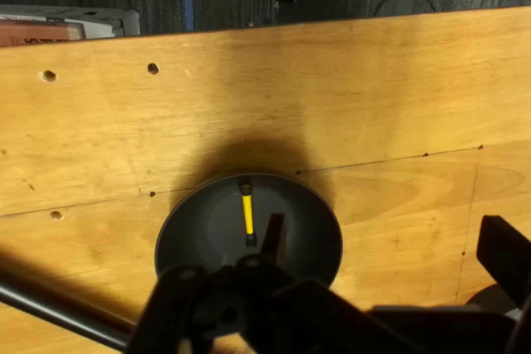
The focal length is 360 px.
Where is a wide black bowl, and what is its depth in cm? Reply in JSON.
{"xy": [202, 234], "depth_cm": 37.5}
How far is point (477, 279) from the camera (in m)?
0.51
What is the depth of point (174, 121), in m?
0.33
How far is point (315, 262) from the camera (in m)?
0.38
